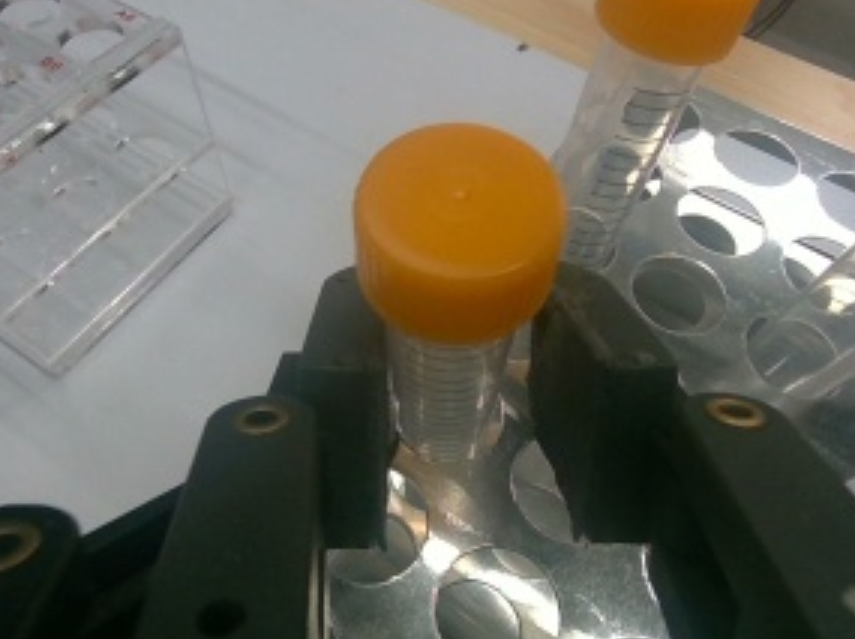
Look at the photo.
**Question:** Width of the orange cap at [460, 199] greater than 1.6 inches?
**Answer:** Nope.

